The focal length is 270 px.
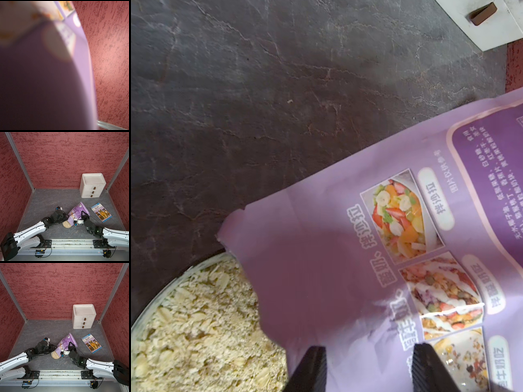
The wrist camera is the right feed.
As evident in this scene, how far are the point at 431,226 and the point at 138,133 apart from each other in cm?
17.5

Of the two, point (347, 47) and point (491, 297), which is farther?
point (347, 47)

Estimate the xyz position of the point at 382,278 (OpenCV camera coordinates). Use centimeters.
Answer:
(2.5, 3.4, 11.8)

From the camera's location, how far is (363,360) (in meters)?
0.111

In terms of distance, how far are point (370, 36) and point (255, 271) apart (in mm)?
278

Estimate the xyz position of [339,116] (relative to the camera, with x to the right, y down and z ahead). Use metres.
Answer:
(0.014, -0.075, 0.278)

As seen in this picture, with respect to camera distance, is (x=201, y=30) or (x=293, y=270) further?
(x=201, y=30)

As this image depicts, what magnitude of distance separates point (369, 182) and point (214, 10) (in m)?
0.166

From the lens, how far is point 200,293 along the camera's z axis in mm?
154

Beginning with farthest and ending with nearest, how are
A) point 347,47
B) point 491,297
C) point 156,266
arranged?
point 347,47
point 156,266
point 491,297

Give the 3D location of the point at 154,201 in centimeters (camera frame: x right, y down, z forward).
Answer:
(-10.3, 0.3, 18.5)

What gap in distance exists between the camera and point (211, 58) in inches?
8.12

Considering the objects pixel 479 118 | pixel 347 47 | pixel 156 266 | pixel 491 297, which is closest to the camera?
pixel 491 297

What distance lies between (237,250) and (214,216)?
7.9 cm

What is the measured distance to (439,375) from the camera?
7.2 centimetres

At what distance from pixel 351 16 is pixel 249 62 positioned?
0.135 metres

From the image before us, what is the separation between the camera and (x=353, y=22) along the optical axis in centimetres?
29.1

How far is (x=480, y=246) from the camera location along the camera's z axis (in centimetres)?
11.9

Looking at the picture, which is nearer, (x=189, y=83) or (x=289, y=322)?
(x=289, y=322)

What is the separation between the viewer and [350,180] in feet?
0.458

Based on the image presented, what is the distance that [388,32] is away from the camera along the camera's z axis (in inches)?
12.86

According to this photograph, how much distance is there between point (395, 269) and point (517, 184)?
0.072 metres

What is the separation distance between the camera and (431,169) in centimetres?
12.9
